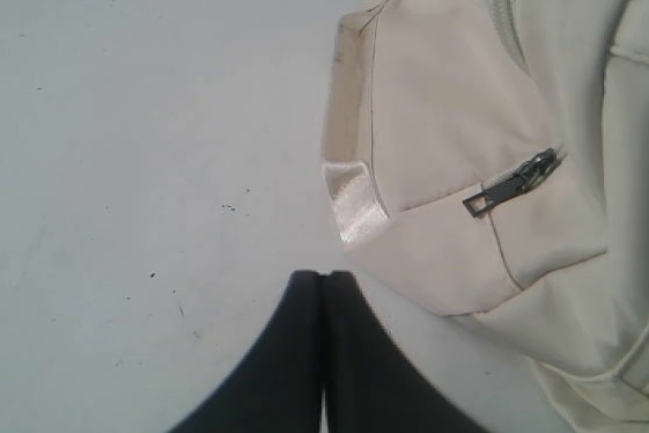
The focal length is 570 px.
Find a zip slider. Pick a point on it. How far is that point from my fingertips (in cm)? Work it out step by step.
Where the fingertips would meet: at (322, 312), depth ≈ 12.0 cm
Zip slider: at (532, 171), depth ≈ 22.7 cm
Forward = object depth − fingertip depth = 22.7 − 12.0 = 10.7 cm
Right of the fingertips ≈ 8.5 cm
Down from the fingertips ≈ -2.7 cm
Straight-line distance = √(forward² + right² + down²) = √(10.7² + 8.5² + (-2.7)²) = 13.9 cm
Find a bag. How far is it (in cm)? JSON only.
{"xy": [504, 134], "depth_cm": 24.9}
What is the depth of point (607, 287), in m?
0.174
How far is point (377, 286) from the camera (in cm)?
27.7
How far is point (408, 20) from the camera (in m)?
0.355
